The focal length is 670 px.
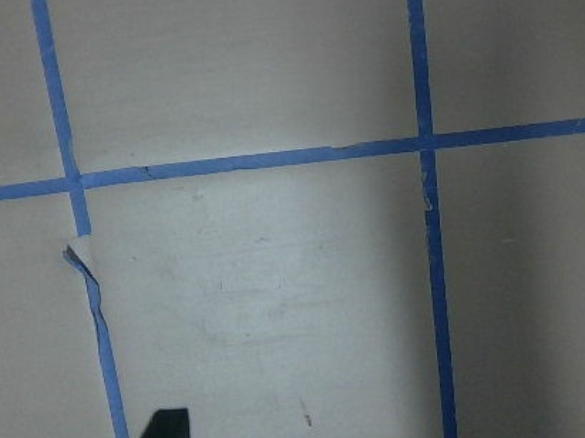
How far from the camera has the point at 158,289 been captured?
0.435 meters

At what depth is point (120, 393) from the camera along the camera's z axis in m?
0.455

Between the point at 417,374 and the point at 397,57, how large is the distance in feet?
0.678

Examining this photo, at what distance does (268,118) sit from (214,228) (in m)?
0.077

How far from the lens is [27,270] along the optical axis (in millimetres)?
437

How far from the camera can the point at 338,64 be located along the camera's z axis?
39.2 cm

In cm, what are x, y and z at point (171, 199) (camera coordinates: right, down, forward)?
(-7.5, -1.2, 41.9)

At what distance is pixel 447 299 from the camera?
42.6cm

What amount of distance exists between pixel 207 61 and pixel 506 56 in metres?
0.178

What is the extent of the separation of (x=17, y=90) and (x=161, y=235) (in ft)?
0.399

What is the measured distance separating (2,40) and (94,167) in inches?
3.56

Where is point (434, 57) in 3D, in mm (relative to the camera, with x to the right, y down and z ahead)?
(85, -96, 388)

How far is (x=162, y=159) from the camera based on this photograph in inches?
16.31

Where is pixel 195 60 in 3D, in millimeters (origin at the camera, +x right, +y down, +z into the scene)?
(-57, -95, 398)

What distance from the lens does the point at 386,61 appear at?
390 millimetres

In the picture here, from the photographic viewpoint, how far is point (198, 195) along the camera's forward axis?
1.370 ft

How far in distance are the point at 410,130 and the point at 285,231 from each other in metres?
0.100

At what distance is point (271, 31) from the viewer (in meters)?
0.390
